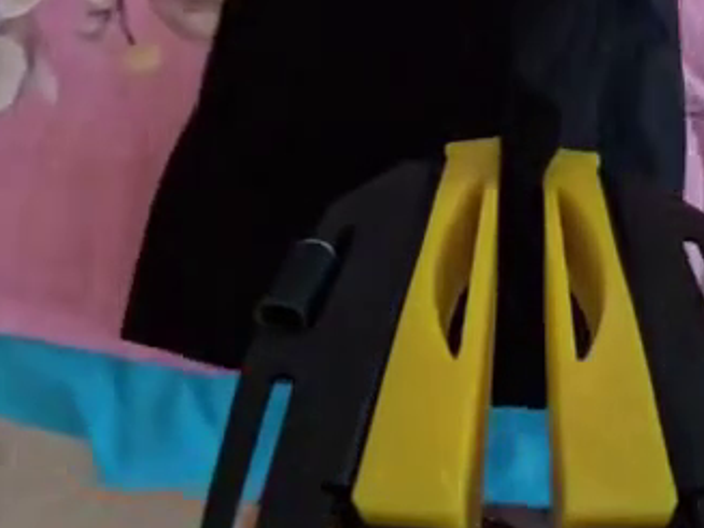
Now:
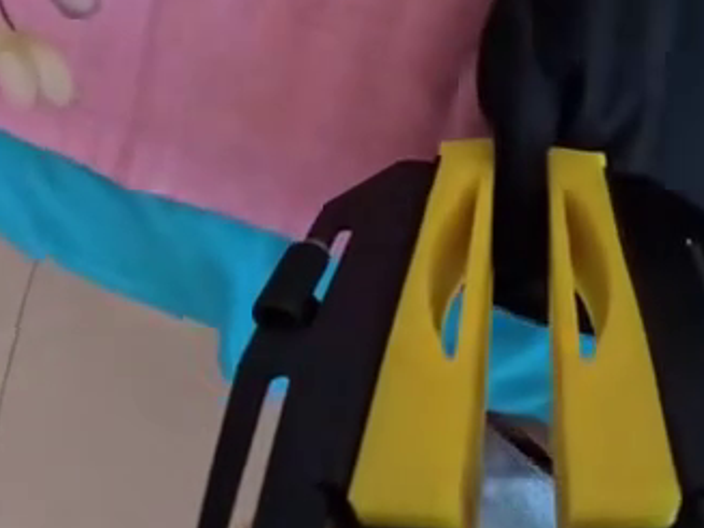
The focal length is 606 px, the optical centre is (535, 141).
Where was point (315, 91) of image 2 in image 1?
[98, 236]
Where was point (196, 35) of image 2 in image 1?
[9, 209]
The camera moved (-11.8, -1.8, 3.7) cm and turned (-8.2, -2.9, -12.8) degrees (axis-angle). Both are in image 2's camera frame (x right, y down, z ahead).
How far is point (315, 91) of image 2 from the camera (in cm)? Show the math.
In image 1: (98, 236)
Lens distortion: too large to triangulate
Estimated depth ≈ 22.6 cm
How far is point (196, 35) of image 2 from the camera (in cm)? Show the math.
In image 1: (9, 209)
Lens distortion: too large to triangulate
Estimated depth ≈ 20.6 cm
